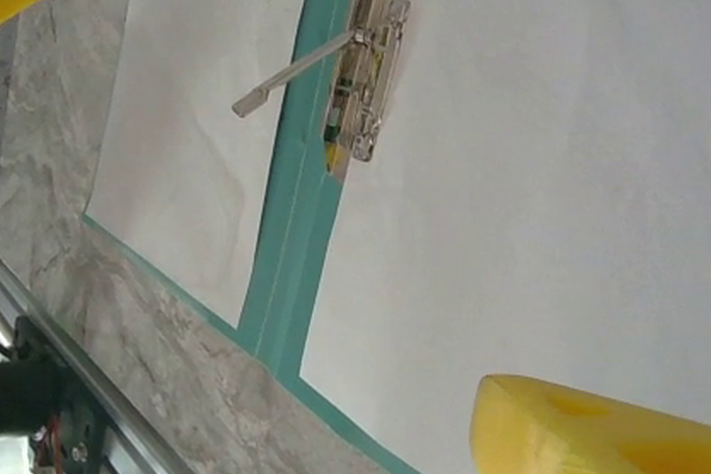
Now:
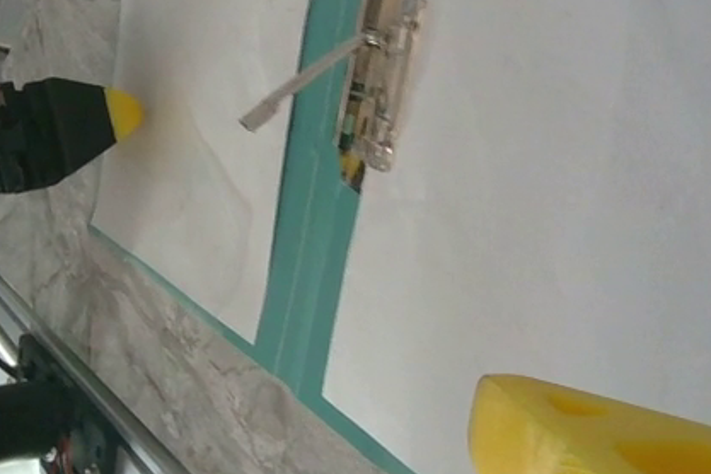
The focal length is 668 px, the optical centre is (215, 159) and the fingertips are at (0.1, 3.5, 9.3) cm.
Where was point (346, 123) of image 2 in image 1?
[332, 116]
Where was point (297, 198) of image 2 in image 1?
[284, 188]
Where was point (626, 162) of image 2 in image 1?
[584, 155]
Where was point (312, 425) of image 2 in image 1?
[294, 405]
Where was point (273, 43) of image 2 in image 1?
[269, 40]
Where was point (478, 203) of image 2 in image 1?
[450, 193]
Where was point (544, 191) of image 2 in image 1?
[510, 181]
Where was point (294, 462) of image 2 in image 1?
[276, 442]
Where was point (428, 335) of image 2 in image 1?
[402, 318]
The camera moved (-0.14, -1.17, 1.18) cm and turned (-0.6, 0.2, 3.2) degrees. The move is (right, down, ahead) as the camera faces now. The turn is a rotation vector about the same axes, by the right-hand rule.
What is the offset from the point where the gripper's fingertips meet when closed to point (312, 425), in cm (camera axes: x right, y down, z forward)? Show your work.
In image 1: (294, 405)
Lens distortion: small
Corrected for the turn = (294, 405) rotated by (0.6, -0.2, -3.2) degrees = (305, 392)
Shift in y = 392 - 425 = -33 px
Pixels from centre = 392 - 159 = 233 px
Depth = (focal length * move down - pixels from centre * move ahead) / shift = (668 * (-1.17) - 233 * 1.18) / (-33) = (-781.56 - 274.94) / (-33) = -1056.5 / (-33) = 32.0 cm
Right of the camera = (x - centre x) * depth / focal length = (312 - 215) * 32.0 / 668 = 4.6 cm
Down from the camera = (y - centre y) * depth / focal length = (425 - 159) * 32.0 / 668 = 12.7 cm
From the fingertips = (right, down, depth) - fingertips = (4.6, 12.7, 32.0) - (0.1, 3.5, 9.3) = (4.5, 9.2, 22.7) cm
Between the fingers? no
